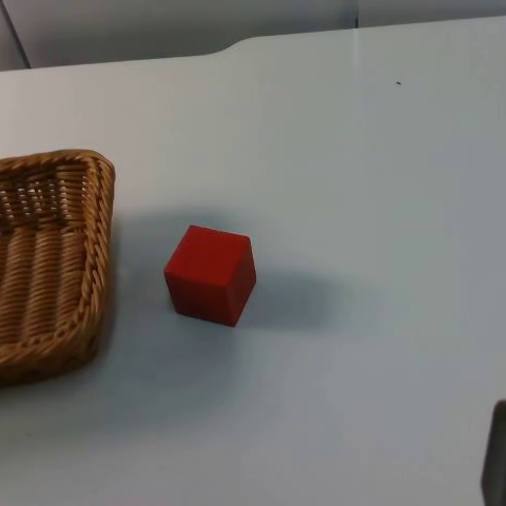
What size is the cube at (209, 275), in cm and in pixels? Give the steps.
Real size ≈ 6.9 cm
Opposite edges: (199, 319), (221, 231)
Size in pixels = √((221 - 199)² + (319 - 231)²) = 91 px
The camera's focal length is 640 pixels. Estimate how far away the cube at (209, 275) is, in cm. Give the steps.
Depth = focal length · real size / size in pixels = 640 · 6.9 / 91 = 48.5 cm
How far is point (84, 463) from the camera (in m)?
0.423
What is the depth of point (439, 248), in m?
0.524
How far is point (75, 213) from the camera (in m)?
0.551
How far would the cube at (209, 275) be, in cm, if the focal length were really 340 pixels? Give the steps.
Depth = focal length · real size / size in pixels = 340 · 6.9 / 91 = 25.8 cm
